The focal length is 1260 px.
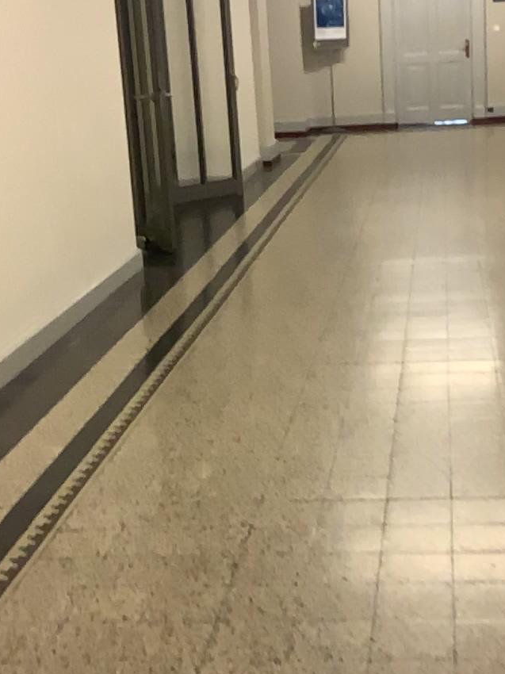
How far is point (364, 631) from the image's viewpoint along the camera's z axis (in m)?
3.09

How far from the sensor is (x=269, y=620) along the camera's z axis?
319cm

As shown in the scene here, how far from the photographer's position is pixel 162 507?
395 centimetres

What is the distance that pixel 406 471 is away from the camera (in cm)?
411
